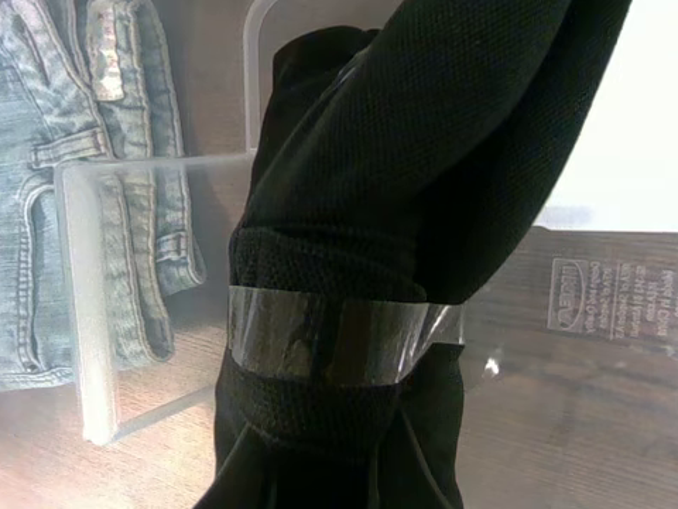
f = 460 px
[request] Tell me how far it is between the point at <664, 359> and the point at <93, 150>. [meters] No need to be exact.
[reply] 0.25 m
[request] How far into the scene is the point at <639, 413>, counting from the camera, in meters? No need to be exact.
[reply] 0.17 m
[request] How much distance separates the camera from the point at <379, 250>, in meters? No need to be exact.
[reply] 0.07 m
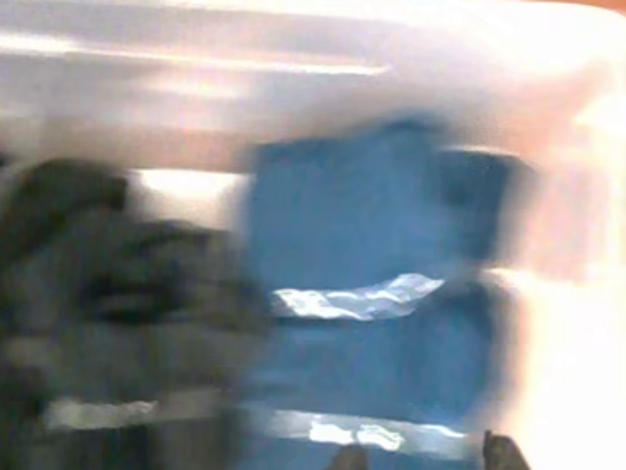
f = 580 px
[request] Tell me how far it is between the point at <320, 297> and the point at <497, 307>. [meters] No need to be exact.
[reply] 0.08 m
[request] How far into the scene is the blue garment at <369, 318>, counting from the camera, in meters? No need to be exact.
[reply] 0.25 m
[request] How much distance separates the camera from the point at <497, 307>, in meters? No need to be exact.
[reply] 0.24 m
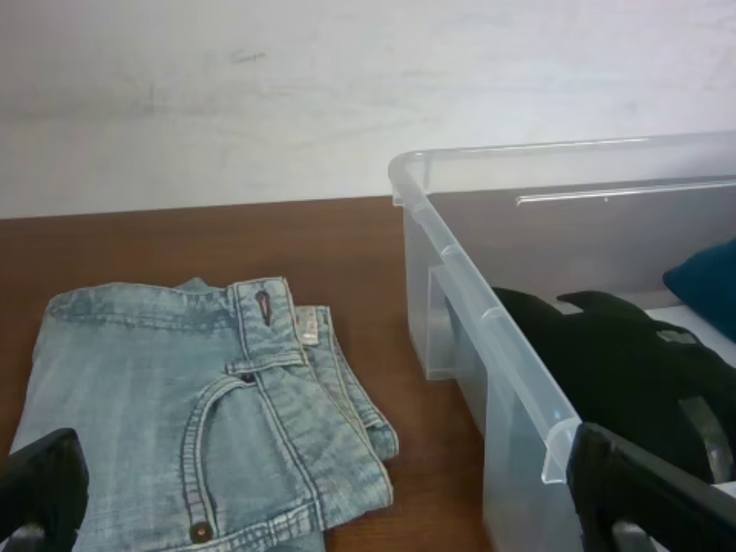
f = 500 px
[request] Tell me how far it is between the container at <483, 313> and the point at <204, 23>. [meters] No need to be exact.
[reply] 0.47 m
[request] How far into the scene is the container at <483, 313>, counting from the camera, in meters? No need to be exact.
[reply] 0.20 m
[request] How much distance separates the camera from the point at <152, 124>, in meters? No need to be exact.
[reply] 0.55 m
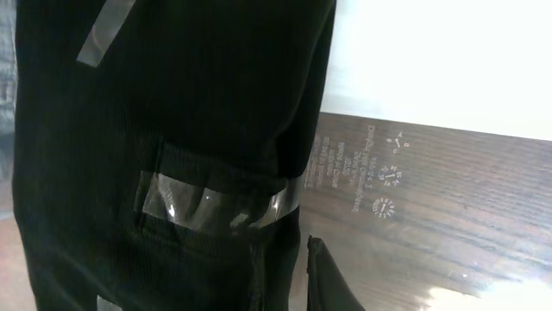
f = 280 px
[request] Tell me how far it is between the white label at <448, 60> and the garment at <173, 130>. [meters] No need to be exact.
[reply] 0.11 m
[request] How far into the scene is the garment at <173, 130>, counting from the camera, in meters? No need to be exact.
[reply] 0.08 m
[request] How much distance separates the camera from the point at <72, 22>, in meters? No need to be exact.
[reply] 0.09 m
